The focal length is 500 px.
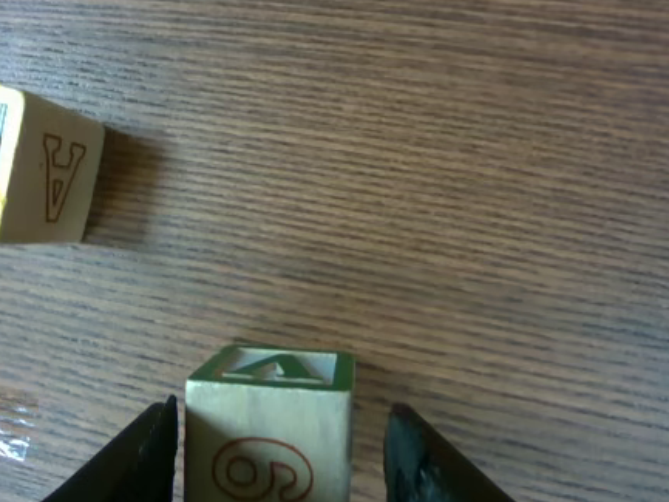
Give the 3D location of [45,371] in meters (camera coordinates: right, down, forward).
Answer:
(-0.073, 0.031, 0.119)

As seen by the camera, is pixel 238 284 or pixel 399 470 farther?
pixel 238 284

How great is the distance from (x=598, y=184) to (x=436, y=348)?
4.9 centimetres

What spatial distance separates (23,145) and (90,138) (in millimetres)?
22

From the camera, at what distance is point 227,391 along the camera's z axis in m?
0.084

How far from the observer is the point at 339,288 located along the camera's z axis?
11.6 cm

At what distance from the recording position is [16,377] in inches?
4.72

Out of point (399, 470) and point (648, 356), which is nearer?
point (399, 470)

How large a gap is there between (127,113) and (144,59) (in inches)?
0.54

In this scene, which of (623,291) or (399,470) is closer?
(399,470)

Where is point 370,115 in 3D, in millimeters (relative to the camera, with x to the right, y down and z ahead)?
(8, -31, 114)

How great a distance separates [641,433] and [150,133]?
128 mm

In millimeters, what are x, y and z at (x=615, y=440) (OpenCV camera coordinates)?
(60, 41, 114)

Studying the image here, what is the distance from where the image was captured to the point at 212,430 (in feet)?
0.273

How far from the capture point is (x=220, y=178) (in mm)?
116

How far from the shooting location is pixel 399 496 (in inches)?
3.38

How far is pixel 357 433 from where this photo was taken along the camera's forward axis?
11.6 centimetres

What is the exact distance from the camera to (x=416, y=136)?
11.4 centimetres

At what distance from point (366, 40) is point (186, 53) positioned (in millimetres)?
42

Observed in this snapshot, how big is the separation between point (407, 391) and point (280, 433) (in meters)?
0.040

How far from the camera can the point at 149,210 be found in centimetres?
11.7
